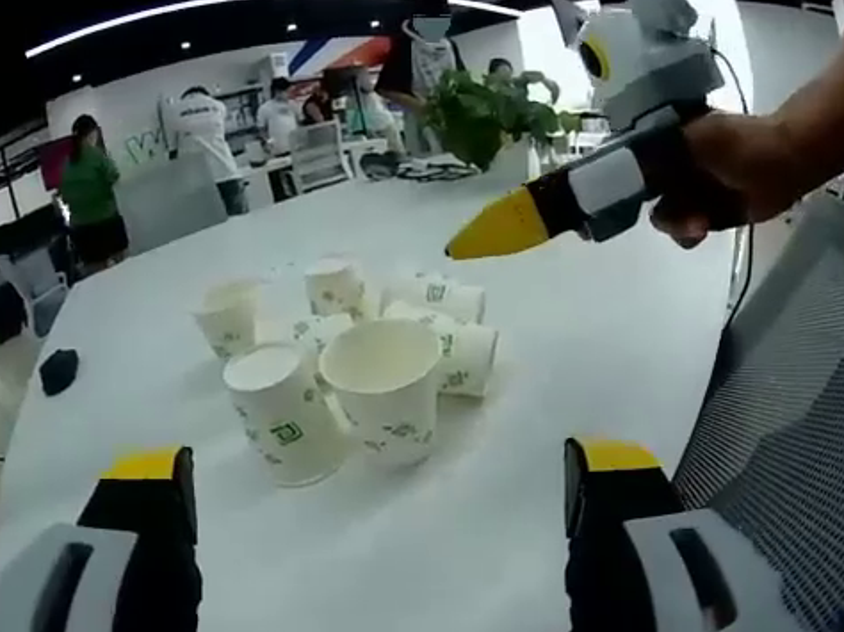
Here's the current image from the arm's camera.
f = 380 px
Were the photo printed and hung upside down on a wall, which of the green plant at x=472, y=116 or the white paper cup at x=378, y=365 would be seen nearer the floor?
the green plant

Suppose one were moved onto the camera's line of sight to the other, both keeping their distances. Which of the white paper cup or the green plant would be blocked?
the green plant

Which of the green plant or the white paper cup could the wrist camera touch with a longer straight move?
the green plant

